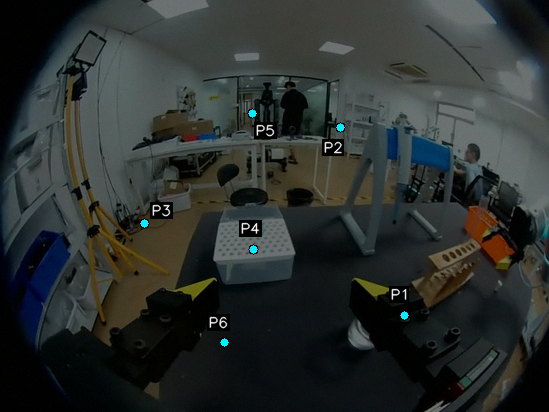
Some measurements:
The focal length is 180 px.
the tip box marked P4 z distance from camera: 284 mm
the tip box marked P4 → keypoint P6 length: 155 mm
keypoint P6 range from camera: 205 mm
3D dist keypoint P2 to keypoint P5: 2730 mm
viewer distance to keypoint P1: 51 mm
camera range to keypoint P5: 5030 mm
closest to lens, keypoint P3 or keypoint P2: keypoint P3
